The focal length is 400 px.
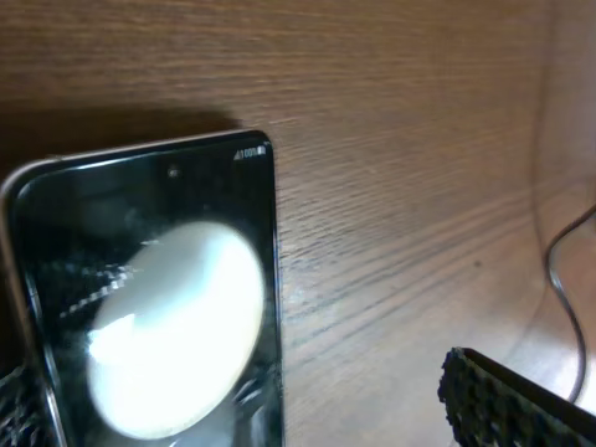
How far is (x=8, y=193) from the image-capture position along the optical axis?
67mm

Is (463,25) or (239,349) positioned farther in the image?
(463,25)

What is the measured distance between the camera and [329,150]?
142 mm

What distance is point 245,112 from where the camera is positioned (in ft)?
0.38

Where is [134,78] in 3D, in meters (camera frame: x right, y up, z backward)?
(-0.039, 0.034, -0.093)

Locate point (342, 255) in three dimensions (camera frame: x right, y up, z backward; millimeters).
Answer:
(17, -12, -159)

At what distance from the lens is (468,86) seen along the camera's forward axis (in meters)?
0.20

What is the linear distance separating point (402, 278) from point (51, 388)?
15.1 centimetres

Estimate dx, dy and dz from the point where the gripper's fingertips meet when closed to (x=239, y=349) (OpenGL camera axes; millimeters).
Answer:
(-8, -2, -19)

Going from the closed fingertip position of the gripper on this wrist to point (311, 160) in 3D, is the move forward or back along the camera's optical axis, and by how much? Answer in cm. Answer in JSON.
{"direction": "forward", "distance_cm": 4.2}

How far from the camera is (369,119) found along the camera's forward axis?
154mm

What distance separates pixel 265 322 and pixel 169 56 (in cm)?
7.8

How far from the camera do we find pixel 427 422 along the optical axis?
250 millimetres

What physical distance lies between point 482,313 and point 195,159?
0.24 m

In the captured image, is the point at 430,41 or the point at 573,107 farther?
the point at 573,107

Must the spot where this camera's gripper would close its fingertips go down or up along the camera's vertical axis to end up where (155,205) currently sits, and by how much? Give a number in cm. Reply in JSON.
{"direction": "up", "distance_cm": 3.8}

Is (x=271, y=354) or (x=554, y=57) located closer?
(x=271, y=354)

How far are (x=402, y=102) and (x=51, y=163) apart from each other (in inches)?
5.25

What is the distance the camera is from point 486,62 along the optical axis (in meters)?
0.20

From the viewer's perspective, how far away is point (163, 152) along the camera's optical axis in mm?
86

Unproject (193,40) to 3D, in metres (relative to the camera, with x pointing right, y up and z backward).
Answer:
(-0.027, 0.047, -0.101)

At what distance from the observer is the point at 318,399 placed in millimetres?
169

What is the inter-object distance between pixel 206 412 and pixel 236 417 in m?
0.01

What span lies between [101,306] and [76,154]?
0.107 feet

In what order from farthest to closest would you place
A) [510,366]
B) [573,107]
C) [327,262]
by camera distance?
[510,366]
[573,107]
[327,262]

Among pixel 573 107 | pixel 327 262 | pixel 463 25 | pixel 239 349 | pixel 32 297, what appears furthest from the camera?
pixel 573 107

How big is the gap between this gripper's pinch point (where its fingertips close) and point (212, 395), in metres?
0.03
